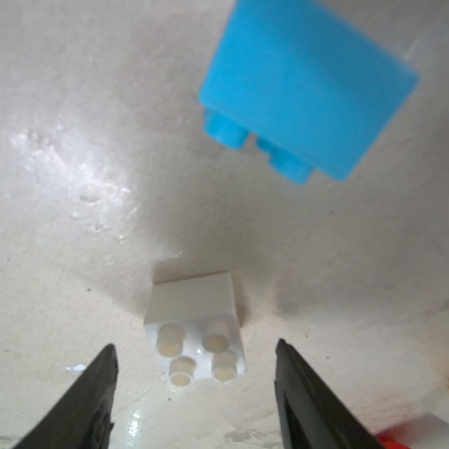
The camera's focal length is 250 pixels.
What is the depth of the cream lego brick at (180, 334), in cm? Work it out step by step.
Actual size ≈ 3.2 cm
Edges: (149, 340), (239, 324)
Apparent size = sqrt((239 - 149)^2 + (340 - 324)^2) = 91 px
Depth = focal length * actual size / apparent size = 250 * 3.2 / 91 = 8.8 cm
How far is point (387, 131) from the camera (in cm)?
7.5
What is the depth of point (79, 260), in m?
0.098
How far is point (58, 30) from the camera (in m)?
0.065
